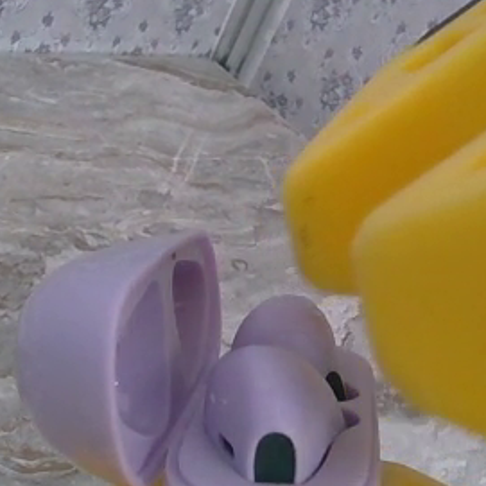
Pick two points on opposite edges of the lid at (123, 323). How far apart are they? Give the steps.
True size ≈ 2.5 cm
Opposite edges: (61, 452), (166, 238)
Size in pixels = √((166 − 61)² + (452 − 238)²) = 238 px
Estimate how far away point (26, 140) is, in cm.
48.8
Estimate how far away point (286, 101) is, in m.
0.815
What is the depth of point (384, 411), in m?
0.431
